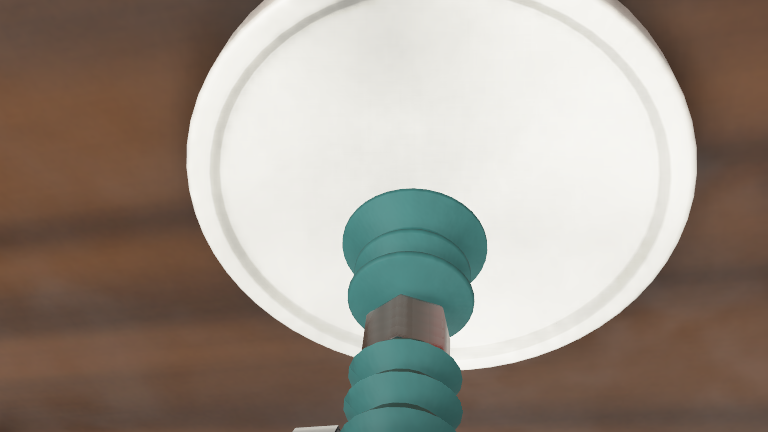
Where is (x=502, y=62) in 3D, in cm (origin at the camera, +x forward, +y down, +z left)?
(13.1, -2.8, -2.2)

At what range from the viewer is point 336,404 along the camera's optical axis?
207 millimetres

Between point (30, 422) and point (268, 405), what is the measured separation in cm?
7.8

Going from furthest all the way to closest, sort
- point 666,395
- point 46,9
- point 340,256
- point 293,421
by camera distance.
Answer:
point 293,421, point 666,395, point 340,256, point 46,9

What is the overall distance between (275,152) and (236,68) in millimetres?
20

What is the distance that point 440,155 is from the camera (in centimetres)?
14.5

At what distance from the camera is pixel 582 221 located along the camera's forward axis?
0.152 m

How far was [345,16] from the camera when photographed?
12.8 centimetres

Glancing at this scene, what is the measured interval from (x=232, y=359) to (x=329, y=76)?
0.096 metres

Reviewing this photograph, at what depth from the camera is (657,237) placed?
0.151m

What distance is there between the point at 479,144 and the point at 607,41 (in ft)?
0.101

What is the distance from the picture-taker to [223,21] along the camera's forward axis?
0.139m

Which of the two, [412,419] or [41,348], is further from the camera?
[41,348]

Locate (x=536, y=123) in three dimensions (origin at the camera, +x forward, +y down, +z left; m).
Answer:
(0.138, -0.018, -0.029)

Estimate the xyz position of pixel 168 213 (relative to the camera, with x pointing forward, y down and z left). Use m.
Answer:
(0.169, -0.001, 0.050)

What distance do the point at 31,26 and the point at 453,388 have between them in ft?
0.356

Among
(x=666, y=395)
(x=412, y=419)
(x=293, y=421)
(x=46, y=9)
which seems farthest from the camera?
(x=293, y=421)

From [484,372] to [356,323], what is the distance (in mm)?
41

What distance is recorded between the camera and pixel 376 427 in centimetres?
8.9

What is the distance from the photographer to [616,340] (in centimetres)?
18.3

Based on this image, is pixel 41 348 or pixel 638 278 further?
pixel 41 348

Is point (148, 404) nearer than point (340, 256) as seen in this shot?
No

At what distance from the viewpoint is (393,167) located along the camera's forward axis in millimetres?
147
